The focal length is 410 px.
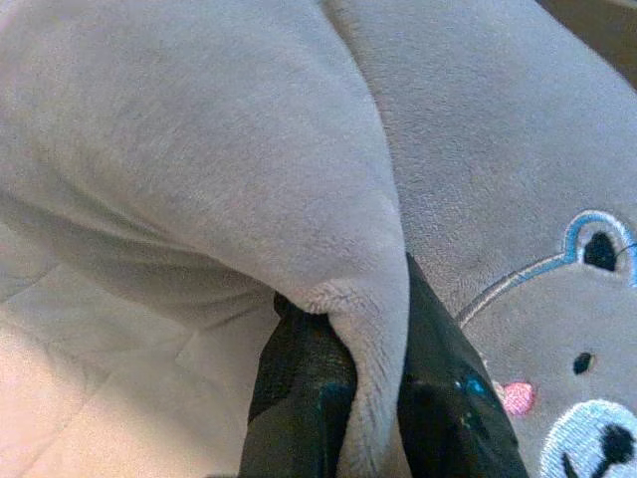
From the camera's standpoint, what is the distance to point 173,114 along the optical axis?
67 mm

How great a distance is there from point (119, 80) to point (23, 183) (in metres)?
0.046

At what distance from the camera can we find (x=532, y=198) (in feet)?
0.334

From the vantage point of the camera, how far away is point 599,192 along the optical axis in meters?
0.104

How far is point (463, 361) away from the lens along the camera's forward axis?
0.062 m

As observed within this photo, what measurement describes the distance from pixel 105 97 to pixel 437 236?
74mm

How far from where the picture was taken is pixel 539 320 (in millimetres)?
98

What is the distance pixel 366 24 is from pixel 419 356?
0.259 ft

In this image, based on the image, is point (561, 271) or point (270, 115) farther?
point (561, 271)

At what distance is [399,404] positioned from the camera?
2.38 inches

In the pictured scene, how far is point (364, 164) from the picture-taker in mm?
70

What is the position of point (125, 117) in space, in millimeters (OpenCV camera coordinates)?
(-33, -21, 68)

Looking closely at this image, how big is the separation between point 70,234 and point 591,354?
0.133 metres

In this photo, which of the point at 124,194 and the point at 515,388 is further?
the point at 515,388

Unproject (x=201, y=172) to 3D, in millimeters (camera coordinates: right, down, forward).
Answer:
(-19, -11, 65)

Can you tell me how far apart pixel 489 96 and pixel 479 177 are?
2.1 cm

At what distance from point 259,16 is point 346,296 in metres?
0.055

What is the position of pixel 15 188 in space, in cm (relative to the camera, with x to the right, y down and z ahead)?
(-7.4, -1.3, 9.7)

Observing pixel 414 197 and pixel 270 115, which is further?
pixel 414 197

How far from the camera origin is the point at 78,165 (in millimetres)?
77

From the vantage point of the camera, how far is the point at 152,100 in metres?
0.067
